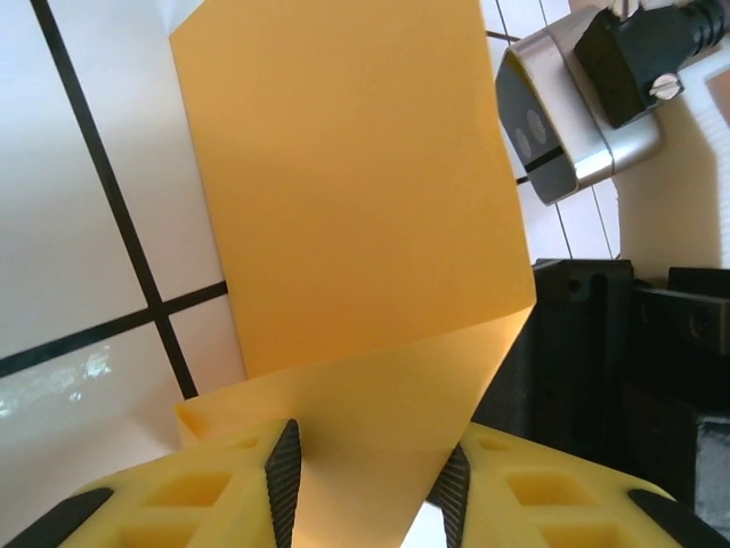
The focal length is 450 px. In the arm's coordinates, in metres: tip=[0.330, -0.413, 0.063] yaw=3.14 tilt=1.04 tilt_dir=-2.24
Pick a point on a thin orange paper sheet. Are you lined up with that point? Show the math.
Thin orange paper sheet: at (302, 199)
Spot straight below the gripper: (235, 431)
Offset right in the picture ≈ -0.012 m (measured parallel to the ground, though from here the point appears right of the landing spot)
Offset up in the picture ≈ 0.054 m
Picture right, in the arm's axes = (cos(yaw), sin(yaw)) = (cos(3.14), sin(3.14)) = (-1.000, 0.002)
Picture up, in the arm's axes = (-sin(yaw), cos(yaw)) = (-0.002, -1.000)
Move = offset right * picture right + offset up * picture up = -0.012 * (-1.000, 0.002) + 0.054 * (-0.002, -1.000) = (0.012, -0.054) m
Target = tip + move = (0.330, -0.413) + (0.012, -0.054) = (0.342, -0.467) m
Distance to move = sqrt(0.012^2 + (-0.054)^2) = 0.055 m
Lined up (within 0.02 m)? 0.055 >= 0.02, so no
